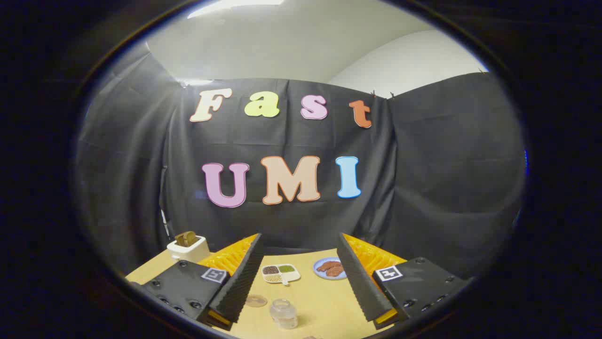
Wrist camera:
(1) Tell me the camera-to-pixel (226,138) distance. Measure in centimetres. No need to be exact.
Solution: 87 cm
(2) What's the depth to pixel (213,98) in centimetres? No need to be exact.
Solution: 87 cm
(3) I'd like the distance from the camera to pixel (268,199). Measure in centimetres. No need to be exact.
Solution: 89 cm
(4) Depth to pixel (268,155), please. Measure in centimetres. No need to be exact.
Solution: 90 cm
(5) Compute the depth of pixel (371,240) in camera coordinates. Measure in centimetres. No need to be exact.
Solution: 86 cm
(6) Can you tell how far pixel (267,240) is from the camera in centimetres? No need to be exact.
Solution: 88 cm
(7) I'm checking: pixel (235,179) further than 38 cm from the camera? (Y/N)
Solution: Y
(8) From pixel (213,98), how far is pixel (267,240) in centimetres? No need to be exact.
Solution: 122 cm
